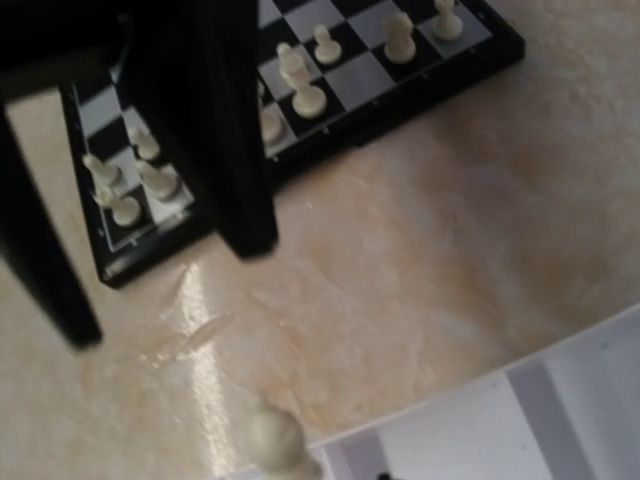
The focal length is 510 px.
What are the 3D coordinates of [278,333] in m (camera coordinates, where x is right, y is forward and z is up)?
(-0.019, 0.260, -0.048)

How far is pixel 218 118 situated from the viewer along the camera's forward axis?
0.112m

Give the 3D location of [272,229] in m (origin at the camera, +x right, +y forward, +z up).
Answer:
(-0.010, 0.122, 0.003)

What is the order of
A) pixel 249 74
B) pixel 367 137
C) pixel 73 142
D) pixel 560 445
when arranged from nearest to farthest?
pixel 249 74 < pixel 560 445 < pixel 367 137 < pixel 73 142

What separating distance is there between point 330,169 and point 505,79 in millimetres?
115

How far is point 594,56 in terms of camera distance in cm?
26.7

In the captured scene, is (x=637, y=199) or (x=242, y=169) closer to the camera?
(x=242, y=169)

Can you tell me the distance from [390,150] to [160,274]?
5.94 inches

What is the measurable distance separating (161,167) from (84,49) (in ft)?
0.593

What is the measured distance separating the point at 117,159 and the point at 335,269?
0.529ft

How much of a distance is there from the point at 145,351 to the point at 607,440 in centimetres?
24.0

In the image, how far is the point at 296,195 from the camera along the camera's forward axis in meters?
0.287

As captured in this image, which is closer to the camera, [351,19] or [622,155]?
[622,155]

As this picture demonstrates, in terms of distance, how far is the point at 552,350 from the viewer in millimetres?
219

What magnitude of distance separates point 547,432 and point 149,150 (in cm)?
26.4

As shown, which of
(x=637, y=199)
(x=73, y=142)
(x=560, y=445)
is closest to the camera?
(x=560, y=445)

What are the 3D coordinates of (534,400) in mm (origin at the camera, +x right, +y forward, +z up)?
(99, 214, -72)

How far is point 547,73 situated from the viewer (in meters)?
0.271

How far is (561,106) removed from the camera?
262 millimetres

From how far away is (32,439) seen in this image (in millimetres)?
278

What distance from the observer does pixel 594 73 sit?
263mm

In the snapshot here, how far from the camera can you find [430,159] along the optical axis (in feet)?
0.891
